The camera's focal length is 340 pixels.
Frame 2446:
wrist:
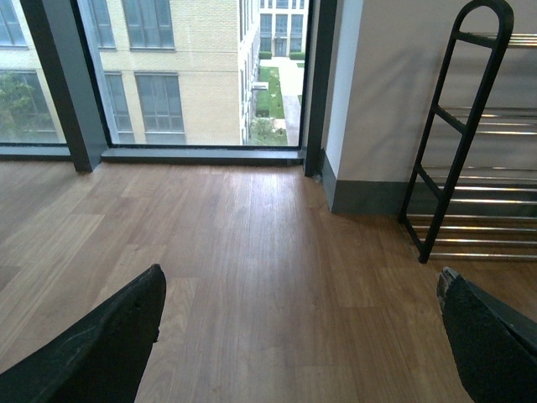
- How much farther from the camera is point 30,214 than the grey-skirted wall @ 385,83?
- Point 30,214 is farther by 0.235m.
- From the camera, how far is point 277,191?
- Maybe 1.162m.
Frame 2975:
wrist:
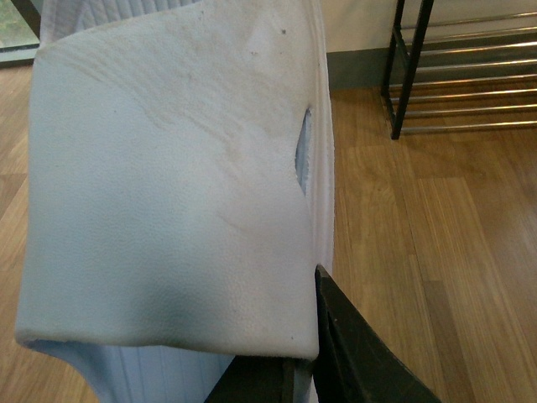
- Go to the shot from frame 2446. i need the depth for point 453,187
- Estimated at 0.698m.
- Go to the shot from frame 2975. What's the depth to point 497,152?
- 0.671m, roughly.
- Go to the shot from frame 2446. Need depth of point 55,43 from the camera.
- The camera is 1.061m from point 55,43.
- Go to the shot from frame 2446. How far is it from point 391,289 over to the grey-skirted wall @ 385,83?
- Close to 0.492m.
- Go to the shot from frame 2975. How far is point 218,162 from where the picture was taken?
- 0.069m, roughly.
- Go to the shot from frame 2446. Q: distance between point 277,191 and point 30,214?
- That's roughly 0.791m.
